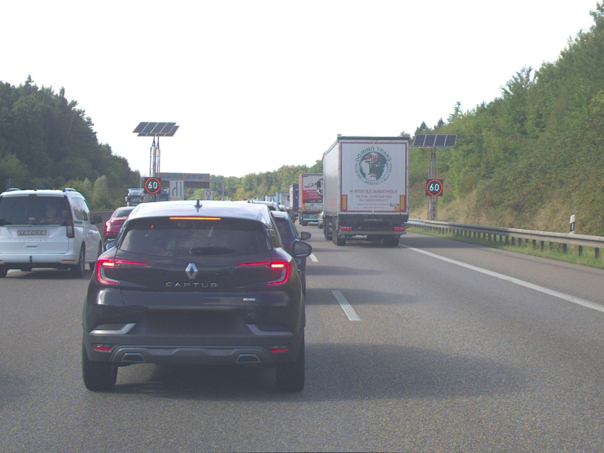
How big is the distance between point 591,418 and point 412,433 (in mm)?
1576

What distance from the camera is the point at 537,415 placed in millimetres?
9588

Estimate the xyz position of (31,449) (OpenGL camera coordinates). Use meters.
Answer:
(-1.68, -1.37, -8.02)

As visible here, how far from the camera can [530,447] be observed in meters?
8.30

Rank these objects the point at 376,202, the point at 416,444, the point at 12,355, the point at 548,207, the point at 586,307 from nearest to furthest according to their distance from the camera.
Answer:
1. the point at 416,444
2. the point at 12,355
3. the point at 586,307
4. the point at 376,202
5. the point at 548,207

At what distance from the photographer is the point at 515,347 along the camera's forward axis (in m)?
13.9

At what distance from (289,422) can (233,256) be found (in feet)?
4.41

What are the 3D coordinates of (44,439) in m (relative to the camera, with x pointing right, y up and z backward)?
(-1.67, -1.37, -8.39)

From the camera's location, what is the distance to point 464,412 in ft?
31.6

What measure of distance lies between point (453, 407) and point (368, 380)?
1.59 meters

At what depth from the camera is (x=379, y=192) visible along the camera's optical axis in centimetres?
4632

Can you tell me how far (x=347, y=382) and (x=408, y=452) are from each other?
318cm

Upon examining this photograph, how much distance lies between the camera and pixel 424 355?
43.6 feet

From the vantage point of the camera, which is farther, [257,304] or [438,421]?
[257,304]

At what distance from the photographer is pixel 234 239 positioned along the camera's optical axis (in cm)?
1001

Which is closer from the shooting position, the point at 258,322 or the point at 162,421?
the point at 162,421

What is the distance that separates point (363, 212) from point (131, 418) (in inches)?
1464

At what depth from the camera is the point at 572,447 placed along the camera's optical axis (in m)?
8.27

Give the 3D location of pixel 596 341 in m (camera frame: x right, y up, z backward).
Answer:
(3.32, -1.29, -14.59)

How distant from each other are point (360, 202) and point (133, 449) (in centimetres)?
3820

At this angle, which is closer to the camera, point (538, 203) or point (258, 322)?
point (258, 322)

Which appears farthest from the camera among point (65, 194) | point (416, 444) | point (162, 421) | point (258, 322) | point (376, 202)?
point (376, 202)

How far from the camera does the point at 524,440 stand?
855cm
